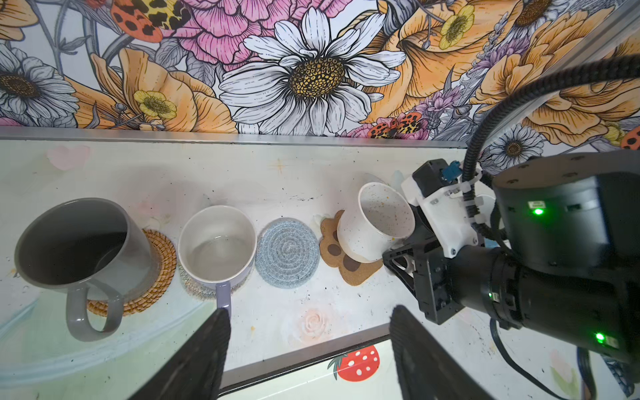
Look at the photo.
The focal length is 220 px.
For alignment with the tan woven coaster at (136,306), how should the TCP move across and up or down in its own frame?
Left by 21.9cm / down by 16.0cm.
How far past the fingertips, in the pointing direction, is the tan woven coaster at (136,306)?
Roughly 13.5cm.
